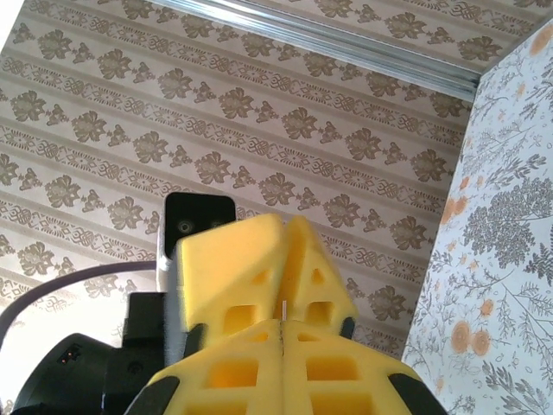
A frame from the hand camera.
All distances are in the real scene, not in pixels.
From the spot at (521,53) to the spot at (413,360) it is 19 inches.
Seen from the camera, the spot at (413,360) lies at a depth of 20 inches.
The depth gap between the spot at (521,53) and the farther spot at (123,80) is 8 inches.
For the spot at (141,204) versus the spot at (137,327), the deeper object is the spot at (141,204).
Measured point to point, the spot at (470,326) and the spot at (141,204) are 23 inches apart.
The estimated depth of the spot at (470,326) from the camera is 16 inches.
